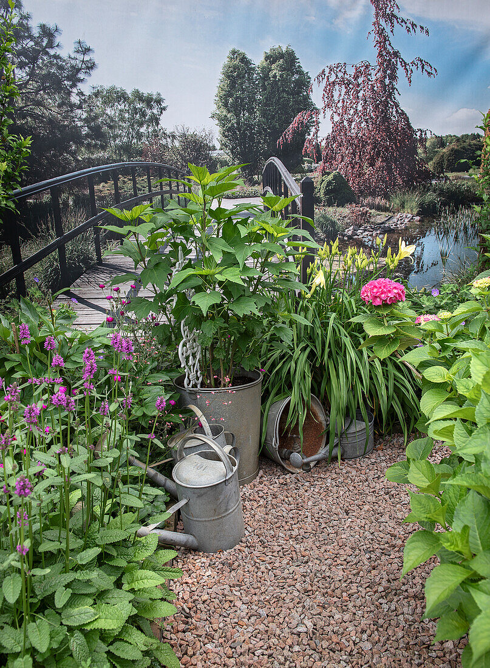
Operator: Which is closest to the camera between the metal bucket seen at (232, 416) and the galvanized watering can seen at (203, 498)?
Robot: The galvanized watering can.
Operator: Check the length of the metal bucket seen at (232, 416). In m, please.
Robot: 0.49 meters.
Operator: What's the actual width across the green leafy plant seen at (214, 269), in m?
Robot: 0.77 meters.
